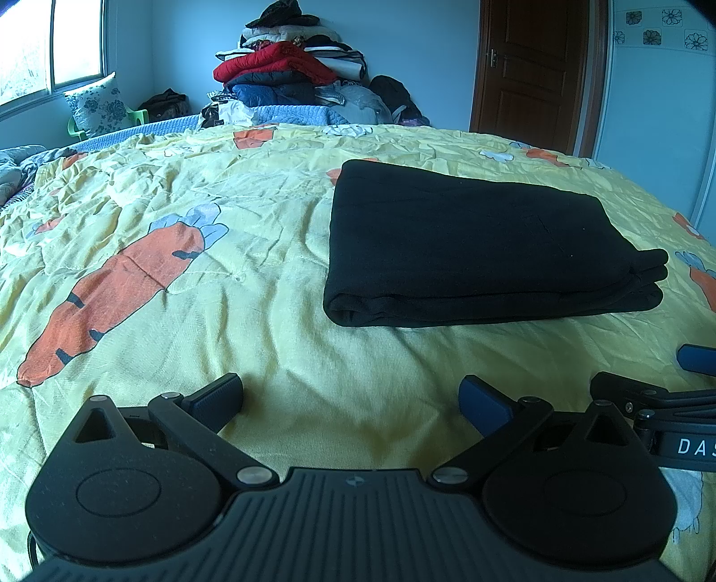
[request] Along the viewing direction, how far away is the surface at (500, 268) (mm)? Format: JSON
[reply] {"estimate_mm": 174}
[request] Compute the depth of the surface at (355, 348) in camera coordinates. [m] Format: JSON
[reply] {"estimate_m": 0.158}
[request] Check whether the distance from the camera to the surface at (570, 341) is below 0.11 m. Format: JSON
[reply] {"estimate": false}
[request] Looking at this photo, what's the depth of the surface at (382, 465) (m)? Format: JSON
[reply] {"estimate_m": 0.113}
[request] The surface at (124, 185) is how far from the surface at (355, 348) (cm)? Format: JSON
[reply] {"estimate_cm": 40.6}
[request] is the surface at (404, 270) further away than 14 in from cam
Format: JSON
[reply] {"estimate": false}
